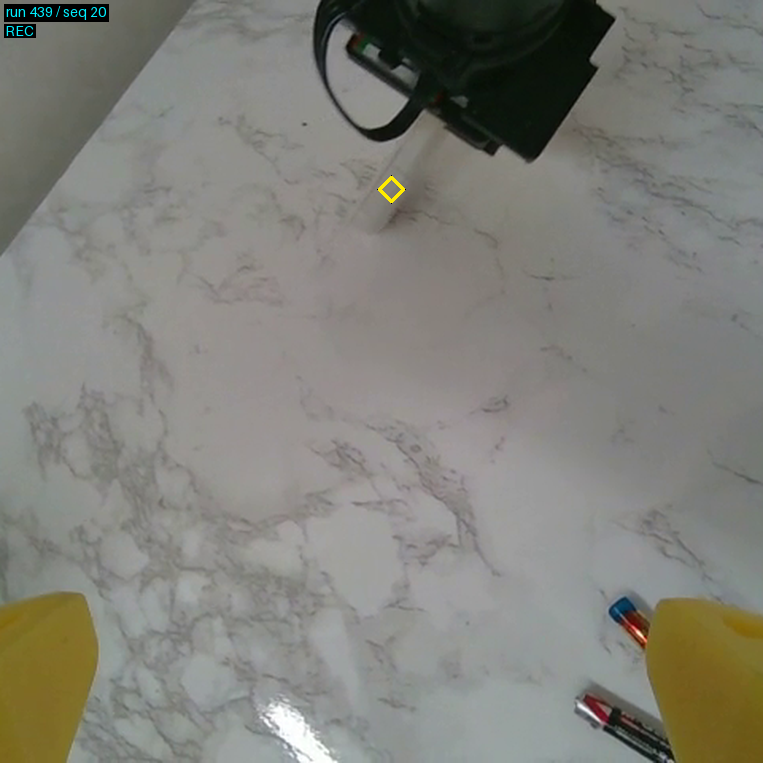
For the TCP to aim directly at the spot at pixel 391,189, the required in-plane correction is 1.1 centimetres right and 2.4 centimetres up.
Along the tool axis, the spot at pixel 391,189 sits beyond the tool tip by 31.0 centimetres.
